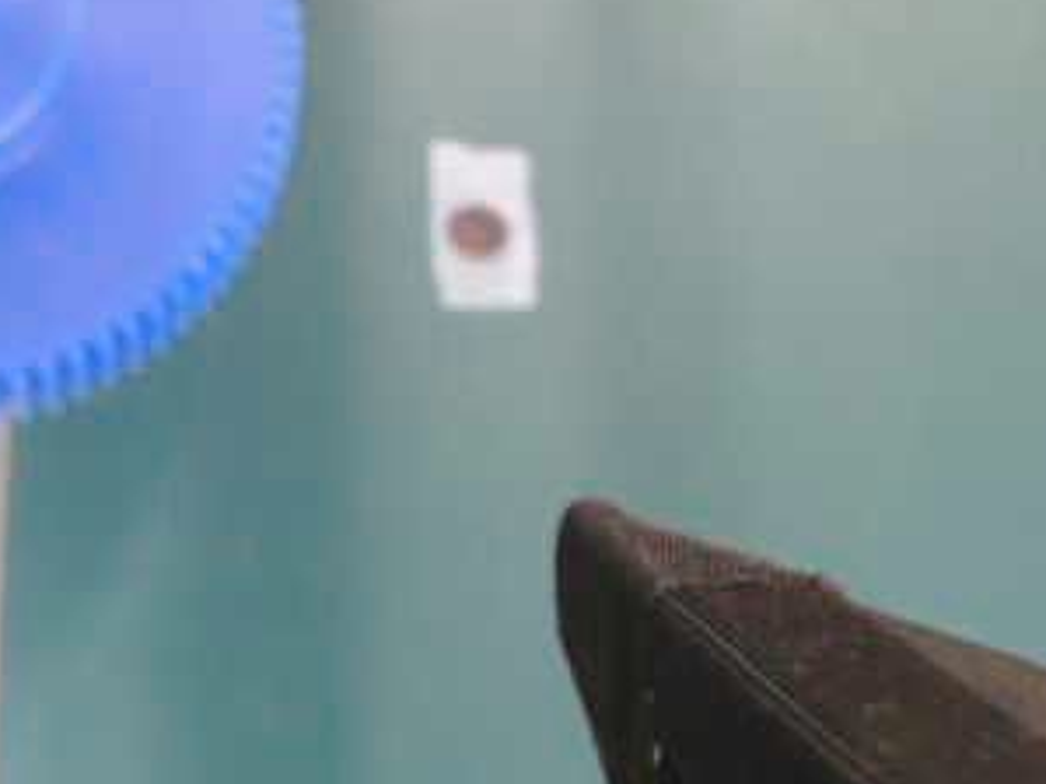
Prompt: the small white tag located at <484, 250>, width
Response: 0.019 meters.

